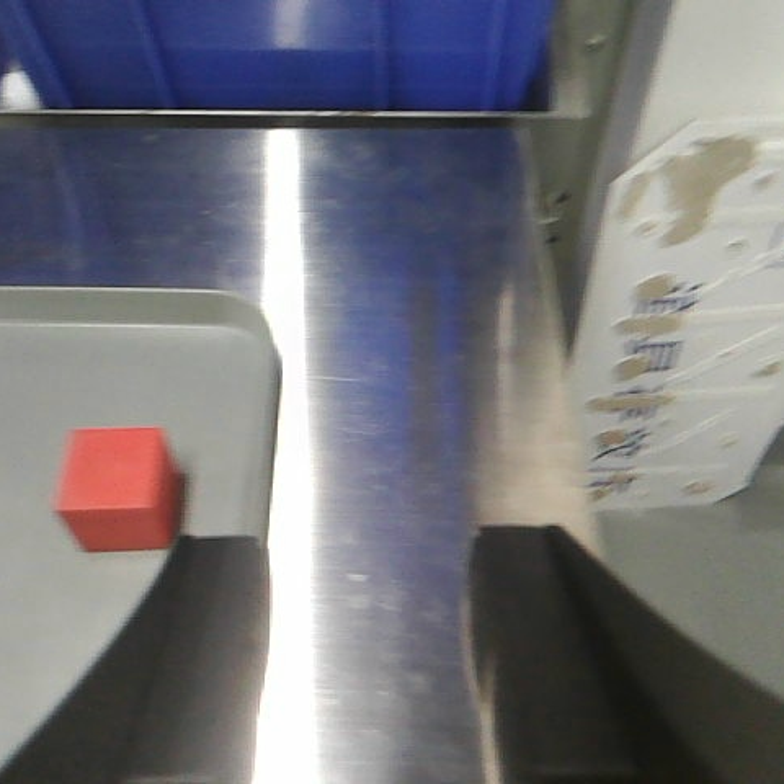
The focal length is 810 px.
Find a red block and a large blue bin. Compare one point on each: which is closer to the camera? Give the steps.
Red block: pixel (118, 502), depth ≈ 28.4 cm
Large blue bin: pixel (454, 56), depth ≈ 47.1 cm
Compare the depths: 28.4 < 47.1
Closer: red block
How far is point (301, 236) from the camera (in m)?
0.42
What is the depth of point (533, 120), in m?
0.50
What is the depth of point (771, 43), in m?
0.69
